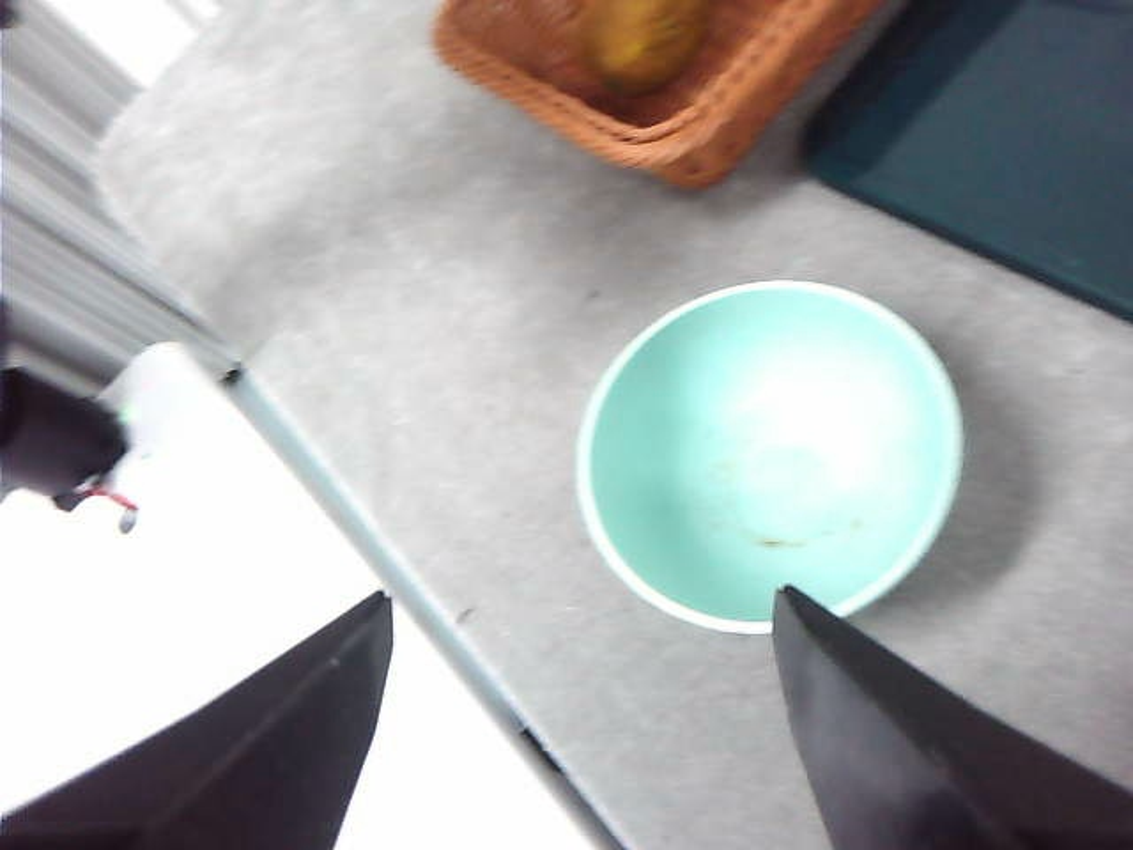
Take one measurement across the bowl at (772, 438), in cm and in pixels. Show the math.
Physical size ≈ 12.1 cm
Edge pixels: (579, 497), (959, 413)
Apparent size = √((959 − 579)² + (497 − 413)²) = 389 px
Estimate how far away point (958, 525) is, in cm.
27.0
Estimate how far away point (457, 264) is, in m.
0.418
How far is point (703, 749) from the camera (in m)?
0.274
